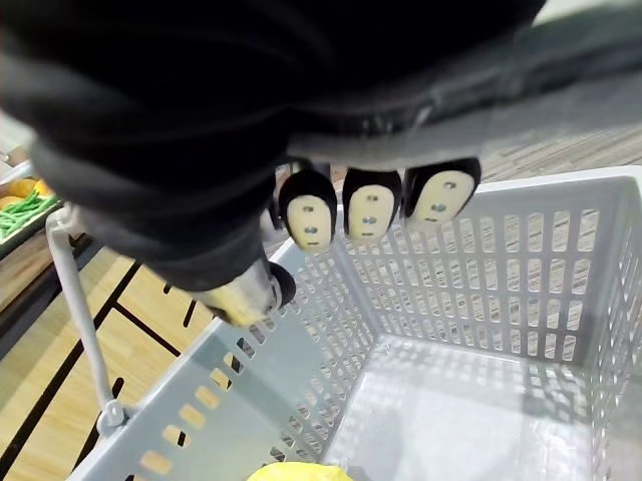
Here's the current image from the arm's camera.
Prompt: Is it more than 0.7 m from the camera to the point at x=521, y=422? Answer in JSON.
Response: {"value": false}

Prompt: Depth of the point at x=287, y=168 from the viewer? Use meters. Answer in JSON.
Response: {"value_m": 0.101}

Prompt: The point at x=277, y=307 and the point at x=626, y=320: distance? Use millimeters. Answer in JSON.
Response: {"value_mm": 214}

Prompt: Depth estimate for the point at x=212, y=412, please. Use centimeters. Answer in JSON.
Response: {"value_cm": 21.5}

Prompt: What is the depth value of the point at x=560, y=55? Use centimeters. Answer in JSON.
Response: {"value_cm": 4.6}

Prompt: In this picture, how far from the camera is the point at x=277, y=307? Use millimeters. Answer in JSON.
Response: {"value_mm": 116}

